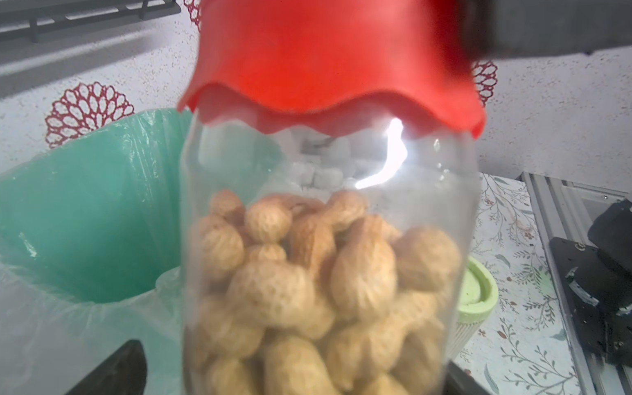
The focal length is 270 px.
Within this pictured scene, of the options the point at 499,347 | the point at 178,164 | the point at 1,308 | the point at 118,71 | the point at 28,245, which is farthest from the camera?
the point at 118,71

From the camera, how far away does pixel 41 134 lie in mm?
367

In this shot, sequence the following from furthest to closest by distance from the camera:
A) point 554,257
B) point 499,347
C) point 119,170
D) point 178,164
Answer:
point 554,257 → point 499,347 → point 178,164 → point 119,170

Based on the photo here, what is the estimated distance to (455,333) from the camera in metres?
0.310

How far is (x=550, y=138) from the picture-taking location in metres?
0.655

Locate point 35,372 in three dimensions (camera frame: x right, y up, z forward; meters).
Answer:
(-0.152, -0.089, 0.131)

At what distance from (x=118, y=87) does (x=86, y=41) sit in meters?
0.081

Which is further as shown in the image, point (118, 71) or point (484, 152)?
point (484, 152)

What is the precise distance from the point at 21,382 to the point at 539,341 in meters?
0.536

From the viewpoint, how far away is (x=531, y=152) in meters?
0.680

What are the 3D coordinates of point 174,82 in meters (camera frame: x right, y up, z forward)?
(-0.315, 0.239, 0.578)

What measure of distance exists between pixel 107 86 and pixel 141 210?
0.965ft

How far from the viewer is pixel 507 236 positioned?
0.542 meters

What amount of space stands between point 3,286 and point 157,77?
1.688 feet

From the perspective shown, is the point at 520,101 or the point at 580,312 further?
the point at 520,101

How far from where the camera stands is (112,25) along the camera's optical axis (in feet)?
1.142

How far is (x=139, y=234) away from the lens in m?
0.293

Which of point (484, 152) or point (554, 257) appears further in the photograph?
point (484, 152)

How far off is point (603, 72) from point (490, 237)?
35.3 cm

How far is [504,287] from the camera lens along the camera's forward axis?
1.517 ft

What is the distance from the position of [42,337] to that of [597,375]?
22.23 inches

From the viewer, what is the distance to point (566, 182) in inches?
26.53

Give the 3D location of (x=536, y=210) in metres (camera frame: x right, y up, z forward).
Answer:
(0.430, -0.023, 0.600)
